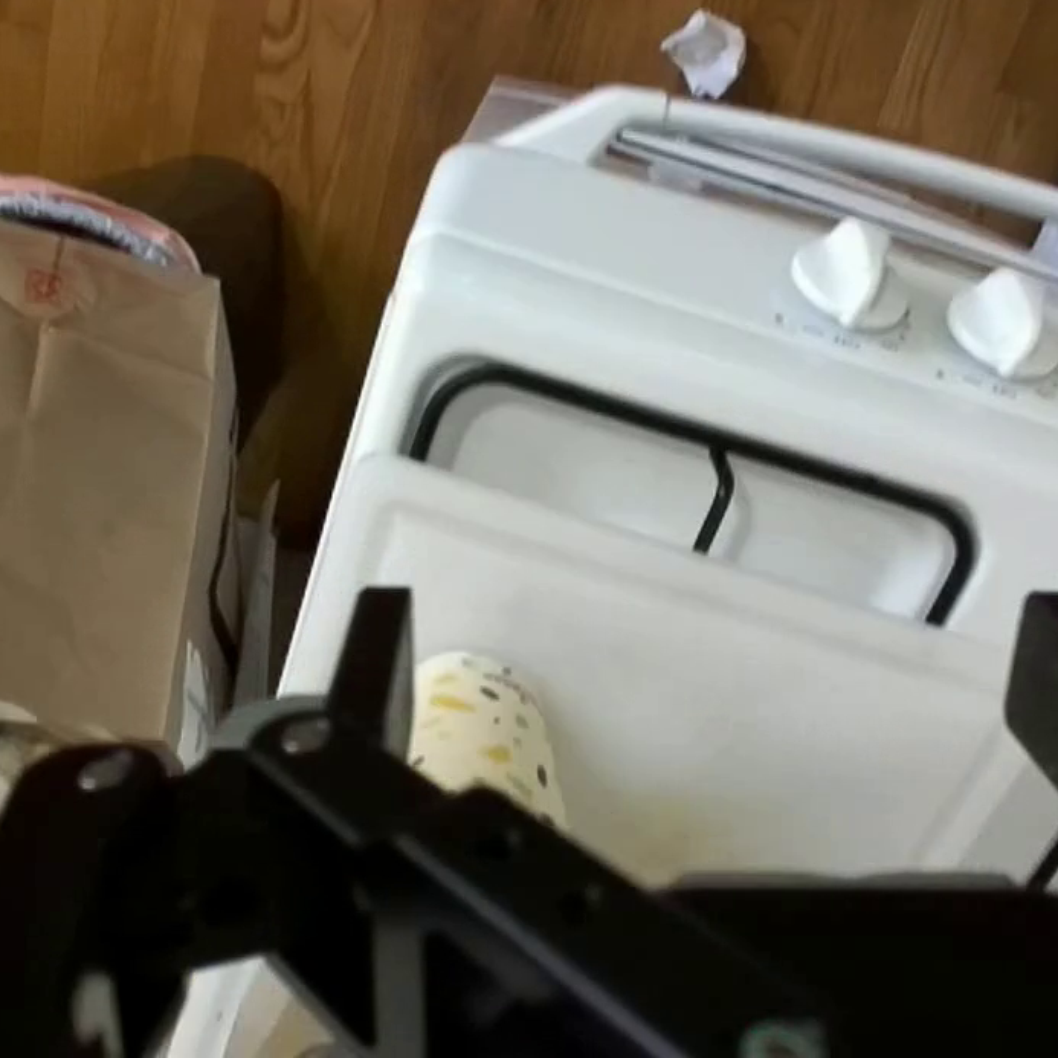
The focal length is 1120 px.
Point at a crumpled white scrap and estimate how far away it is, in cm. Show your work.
Location: (706, 54)
Edge pixels: (683, 24), (733, 81)
Size in pixels = sqrt((733 - 683)^2 + (81 - 24)^2) = 76 px
Actual size: about 8.9 cm
Distance = focal length * actual size / size in pixels = 1120 * 8.9 / 76 = 131.2 cm
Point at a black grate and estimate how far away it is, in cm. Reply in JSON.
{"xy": [716, 446], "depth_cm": 43.9}
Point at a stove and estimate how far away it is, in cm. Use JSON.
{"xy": [611, 281], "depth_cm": 45.2}
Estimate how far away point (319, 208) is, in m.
1.403
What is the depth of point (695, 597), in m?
0.426
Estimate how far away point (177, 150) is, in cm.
137.0
